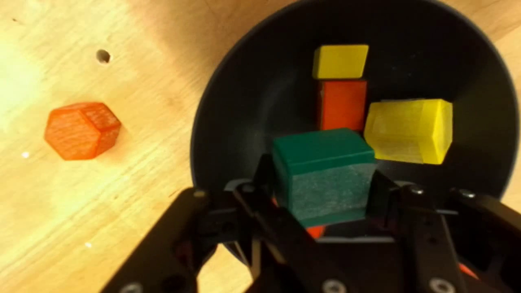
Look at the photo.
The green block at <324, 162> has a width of 44 mm.
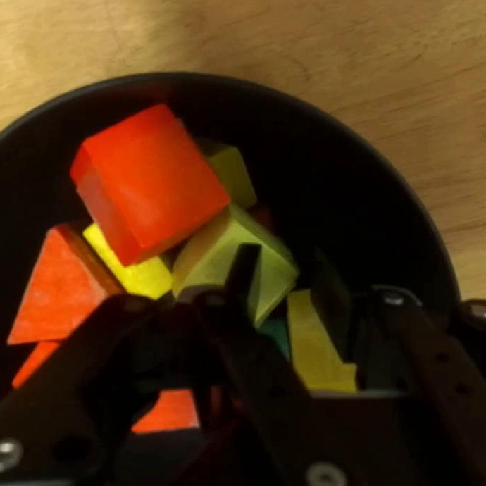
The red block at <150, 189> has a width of 39 mm.
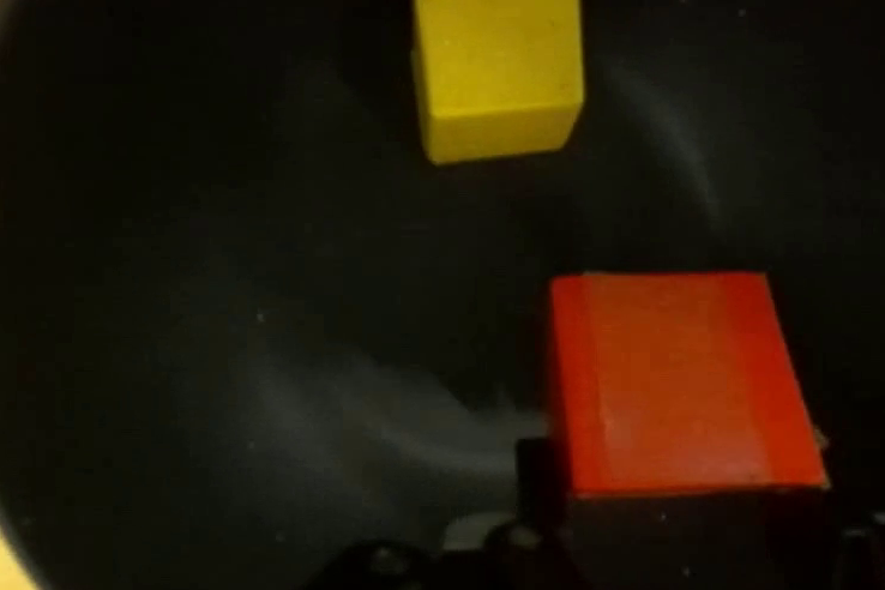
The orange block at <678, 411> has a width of 42 mm.
